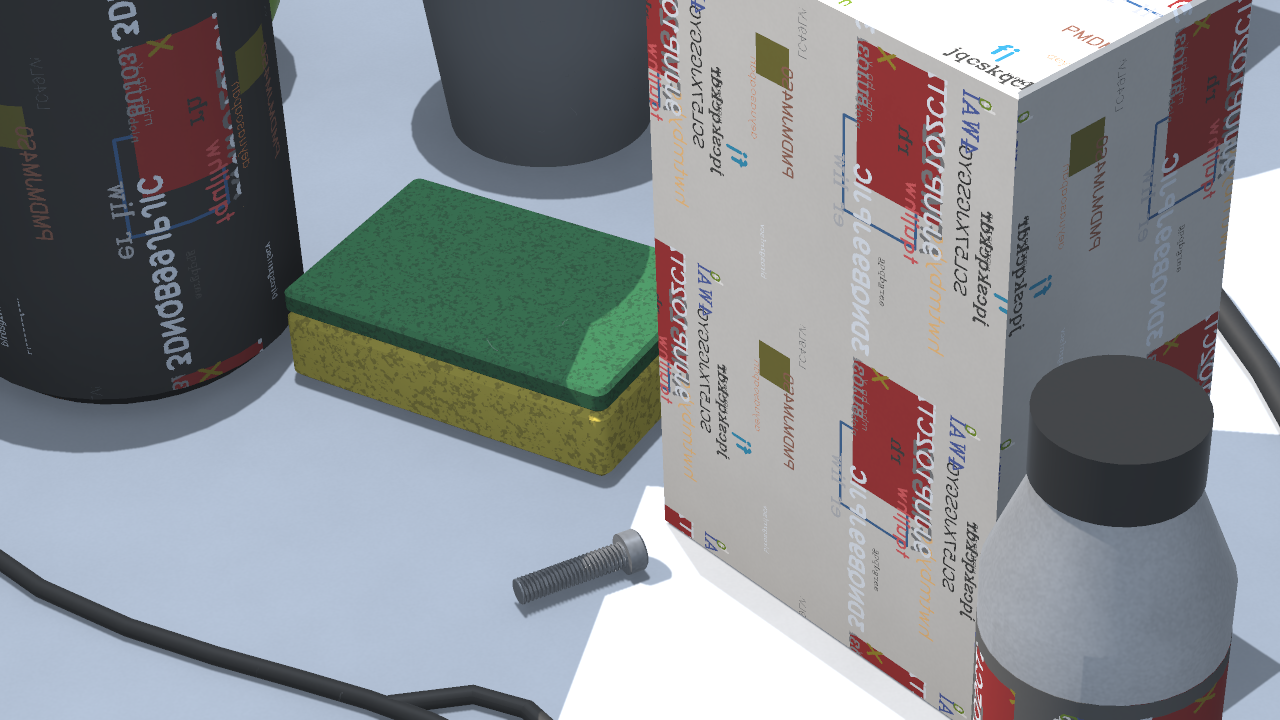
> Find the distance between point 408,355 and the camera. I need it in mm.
Approximately 645 mm.
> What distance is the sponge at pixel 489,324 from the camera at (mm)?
Approximately 641 mm.
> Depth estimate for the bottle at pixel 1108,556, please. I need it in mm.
Approximately 461 mm.
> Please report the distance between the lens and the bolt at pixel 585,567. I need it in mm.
Approximately 599 mm.
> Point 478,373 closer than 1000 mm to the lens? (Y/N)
Y.
